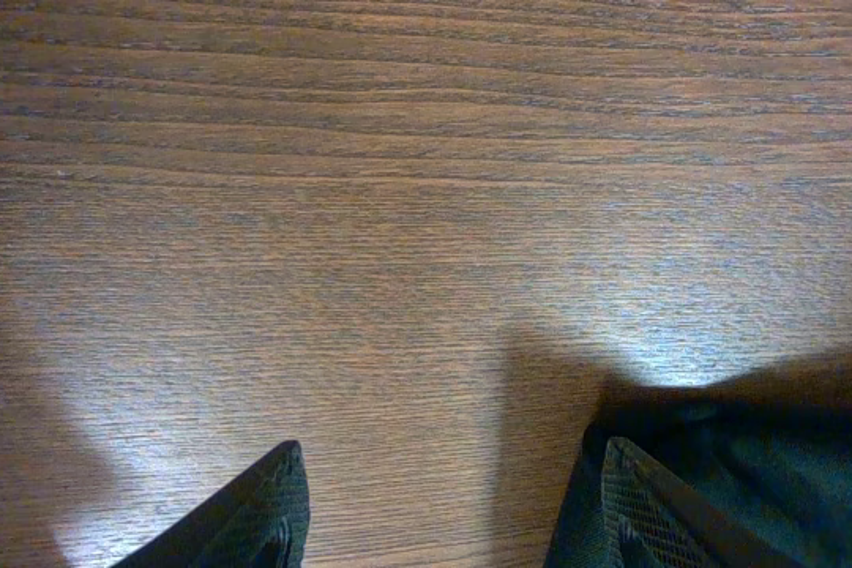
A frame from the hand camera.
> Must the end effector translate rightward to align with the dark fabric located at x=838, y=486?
Yes.
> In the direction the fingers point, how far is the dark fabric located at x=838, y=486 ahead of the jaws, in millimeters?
70 mm in the pointing direction.
